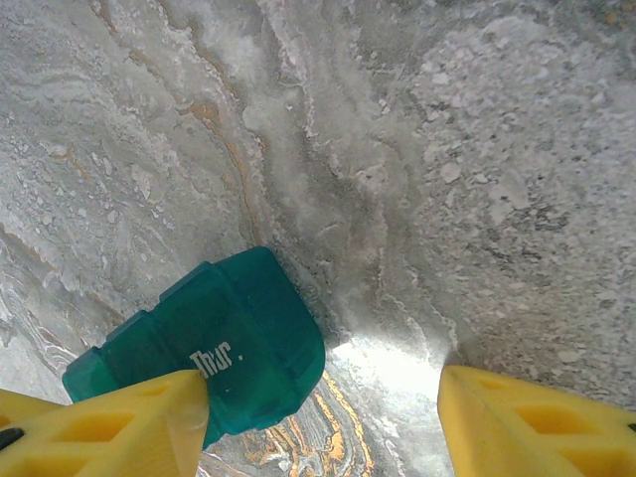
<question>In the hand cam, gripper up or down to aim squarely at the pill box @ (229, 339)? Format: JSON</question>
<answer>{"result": "up"}</answer>
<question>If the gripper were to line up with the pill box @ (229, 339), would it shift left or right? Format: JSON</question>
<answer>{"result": "left"}</answer>
